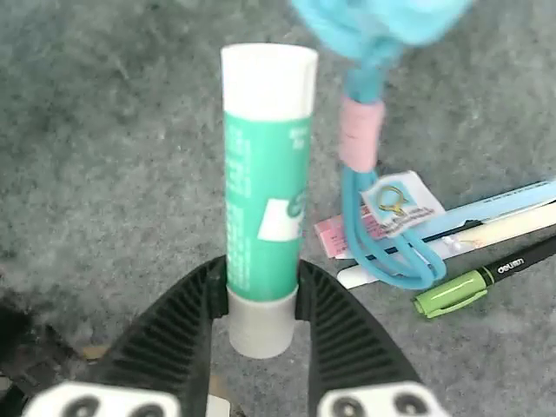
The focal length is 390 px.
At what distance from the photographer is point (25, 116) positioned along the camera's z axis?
0.629ft

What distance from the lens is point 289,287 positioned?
0.380 ft

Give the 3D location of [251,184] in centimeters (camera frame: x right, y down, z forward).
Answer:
(-0.8, -0.6, 9.4)

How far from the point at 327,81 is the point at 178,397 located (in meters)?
0.164

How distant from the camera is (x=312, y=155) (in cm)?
20.8

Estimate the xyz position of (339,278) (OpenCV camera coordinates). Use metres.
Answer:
(0.030, 0.040, 0.225)

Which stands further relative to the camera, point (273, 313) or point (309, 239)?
point (309, 239)

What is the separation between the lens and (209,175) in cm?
20.6

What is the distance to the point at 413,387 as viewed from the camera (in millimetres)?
77

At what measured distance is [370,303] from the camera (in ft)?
0.762

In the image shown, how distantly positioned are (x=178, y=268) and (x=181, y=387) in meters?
0.144

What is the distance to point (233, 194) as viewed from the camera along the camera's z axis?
99mm

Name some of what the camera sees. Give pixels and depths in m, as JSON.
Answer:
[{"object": "pink eraser", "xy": [329, 235], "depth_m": 0.218}, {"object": "green pen", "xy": [469, 285], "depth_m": 0.227}]

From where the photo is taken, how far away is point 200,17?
0.187 meters

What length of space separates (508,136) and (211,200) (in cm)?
16.5

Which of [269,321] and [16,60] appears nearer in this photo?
[269,321]

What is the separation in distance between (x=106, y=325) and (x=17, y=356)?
0.047 meters

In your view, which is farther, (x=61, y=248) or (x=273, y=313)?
(x=61, y=248)
